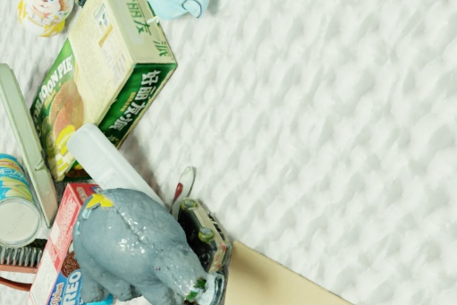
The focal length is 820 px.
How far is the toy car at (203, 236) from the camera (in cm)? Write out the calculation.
Edge pixels: (181, 199), (227, 272)
Physical span across the line of sight ≈ 8.8 cm
Span in pixels = √((227 - 181)² + (272 - 199)²) = 86 px
Distance from the camera = focal length · physical span / span in pixels = 820 · 8.8 / 86 = 83.9 cm
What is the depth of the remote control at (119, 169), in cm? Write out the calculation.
Edge pixels: (90, 123), (162, 205)
Physical span across the line of sight ≈ 12.3 cm
Span in pixels = √((162 - 90)² + (205 - 123)²) = 109 px
Distance from the camera = focal length · physical span / span in pixels = 820 · 12.3 / 109 = 92.5 cm
